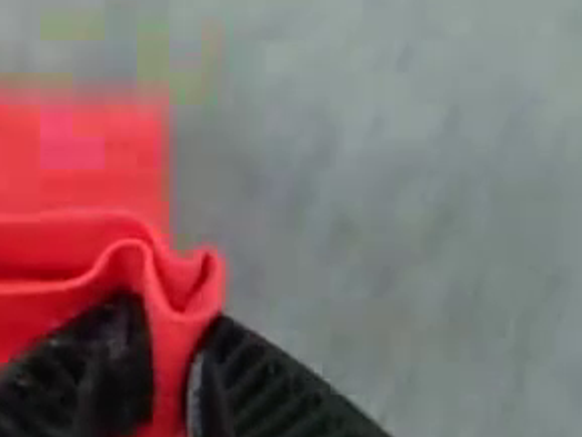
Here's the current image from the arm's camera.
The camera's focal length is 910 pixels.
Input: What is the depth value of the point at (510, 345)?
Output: The depth is 28.5 cm.
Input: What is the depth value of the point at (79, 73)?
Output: The depth is 24.9 cm.
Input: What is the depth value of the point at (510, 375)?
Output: The depth is 28.3 cm.
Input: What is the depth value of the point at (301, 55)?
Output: The depth is 27.5 cm.
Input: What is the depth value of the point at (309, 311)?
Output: The depth is 26.2 cm.
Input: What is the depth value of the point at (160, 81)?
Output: The depth is 25.7 cm.
